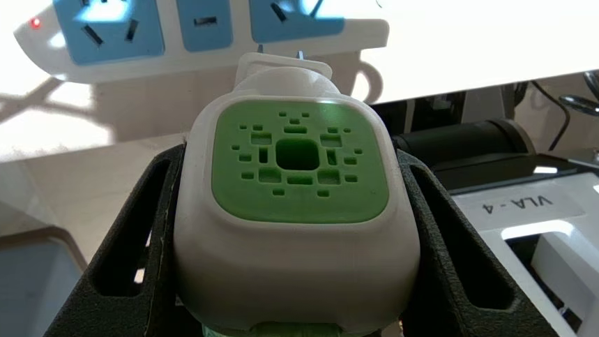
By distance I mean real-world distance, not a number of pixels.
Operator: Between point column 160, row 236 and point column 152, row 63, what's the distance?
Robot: Roughly 10.1 centimeters in a straight line.
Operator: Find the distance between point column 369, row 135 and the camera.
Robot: It's 9.7 centimeters away.
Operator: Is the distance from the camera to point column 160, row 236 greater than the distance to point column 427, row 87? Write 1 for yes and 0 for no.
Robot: 0
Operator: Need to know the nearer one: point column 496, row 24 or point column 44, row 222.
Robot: It's point column 496, row 24.
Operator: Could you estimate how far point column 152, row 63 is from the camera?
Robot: 16.6 centimeters from the camera.
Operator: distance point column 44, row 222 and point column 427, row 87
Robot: 131.2 centimeters
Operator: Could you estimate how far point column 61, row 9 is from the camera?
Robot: 14.9 centimeters, roughly.
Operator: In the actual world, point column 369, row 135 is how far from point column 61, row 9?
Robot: It comes to 12.0 centimeters.
